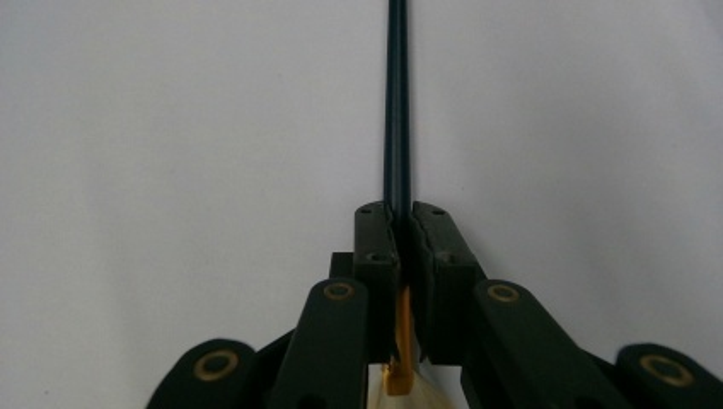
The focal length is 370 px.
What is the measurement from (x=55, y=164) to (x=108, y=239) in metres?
0.03

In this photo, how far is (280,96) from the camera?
0.400 ft

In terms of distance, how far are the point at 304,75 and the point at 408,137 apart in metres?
0.04

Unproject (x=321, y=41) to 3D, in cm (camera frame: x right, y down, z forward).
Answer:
(-1.3, -5.5, 12.4)

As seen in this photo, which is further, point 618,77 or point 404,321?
point 618,77

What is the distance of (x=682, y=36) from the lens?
11.3 centimetres

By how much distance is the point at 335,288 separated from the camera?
0.237 feet

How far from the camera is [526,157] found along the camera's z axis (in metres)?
0.11

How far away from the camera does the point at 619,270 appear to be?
0.342 ft

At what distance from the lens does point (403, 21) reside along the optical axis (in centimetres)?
12.0

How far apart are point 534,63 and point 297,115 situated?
0.08m

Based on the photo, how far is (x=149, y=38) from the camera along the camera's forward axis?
13.1 cm

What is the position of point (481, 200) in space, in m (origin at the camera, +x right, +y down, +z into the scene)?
(0.036, -0.001, 0.111)

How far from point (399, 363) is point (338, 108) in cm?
7.8

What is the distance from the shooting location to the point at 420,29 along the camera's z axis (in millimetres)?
121

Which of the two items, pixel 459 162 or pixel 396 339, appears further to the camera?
pixel 459 162
